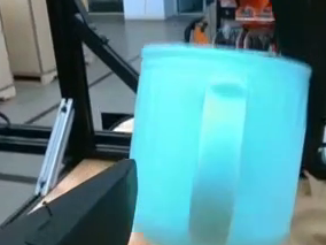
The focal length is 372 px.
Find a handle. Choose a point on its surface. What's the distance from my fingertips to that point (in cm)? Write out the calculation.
Where the fingertips would meet: pixel (236, 172), depth ≈ 10.9 cm
Handle: pixel (220, 160), depth ≈ 14.5 cm
Ahead = object depth - fingertip depth = 14.5 - 10.9 = 3.6 cm
Right of the fingertips ≈ -0.2 cm
Down from the fingertips ≈ 0.2 cm
Total distance = √(ahead² + right² + down²) = √(3.6² + (-0.2)² + 0.2²) = 3.6 cm
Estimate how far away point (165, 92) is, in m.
0.16
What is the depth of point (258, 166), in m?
0.15
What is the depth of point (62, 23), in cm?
54.2
